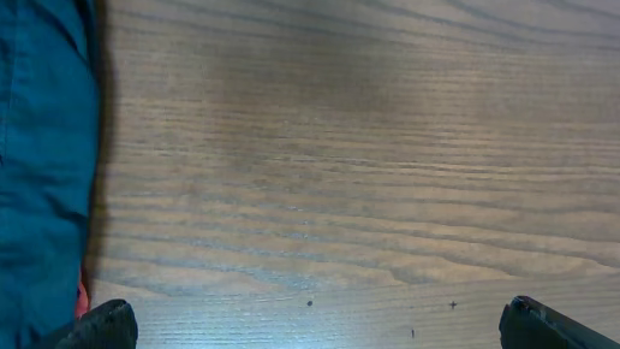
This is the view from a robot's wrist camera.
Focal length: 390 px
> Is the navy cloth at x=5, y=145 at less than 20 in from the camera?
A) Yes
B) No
A)
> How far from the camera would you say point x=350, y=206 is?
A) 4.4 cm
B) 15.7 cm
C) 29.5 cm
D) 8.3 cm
C)
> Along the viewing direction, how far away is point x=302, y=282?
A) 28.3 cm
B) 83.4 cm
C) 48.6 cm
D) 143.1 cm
A)
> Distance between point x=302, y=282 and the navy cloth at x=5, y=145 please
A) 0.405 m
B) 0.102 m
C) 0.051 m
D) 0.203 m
D)
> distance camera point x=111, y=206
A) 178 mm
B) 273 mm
B)
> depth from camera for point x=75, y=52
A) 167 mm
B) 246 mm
B)
